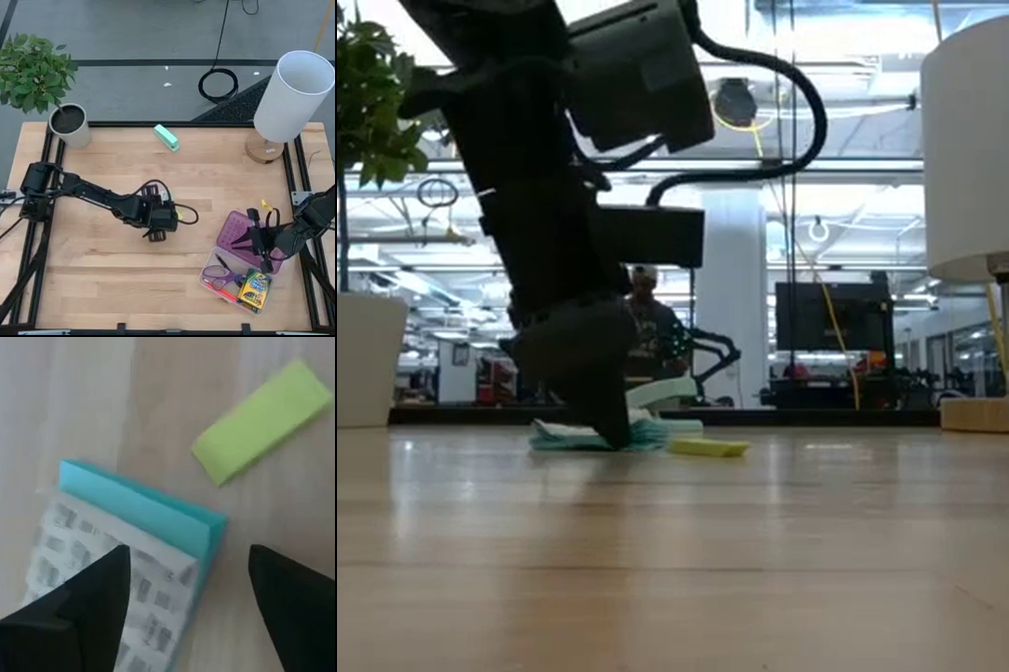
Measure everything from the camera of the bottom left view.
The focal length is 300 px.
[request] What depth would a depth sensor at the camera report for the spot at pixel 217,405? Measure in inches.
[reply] about 4.7 in
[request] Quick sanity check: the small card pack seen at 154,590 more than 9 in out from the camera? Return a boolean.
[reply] false
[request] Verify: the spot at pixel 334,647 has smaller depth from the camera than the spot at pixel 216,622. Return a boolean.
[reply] true
